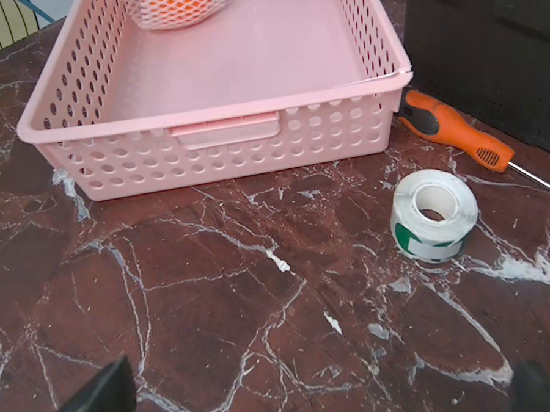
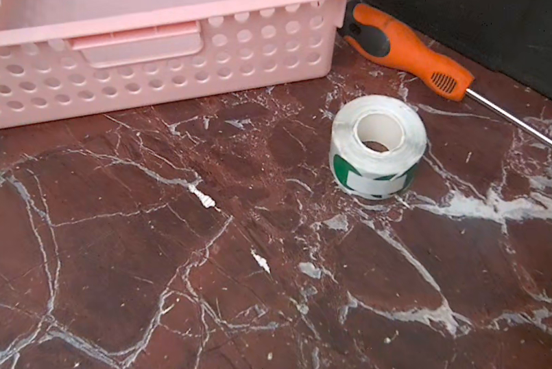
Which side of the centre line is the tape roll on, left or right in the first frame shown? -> Right.
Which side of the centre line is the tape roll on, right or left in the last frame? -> Right.
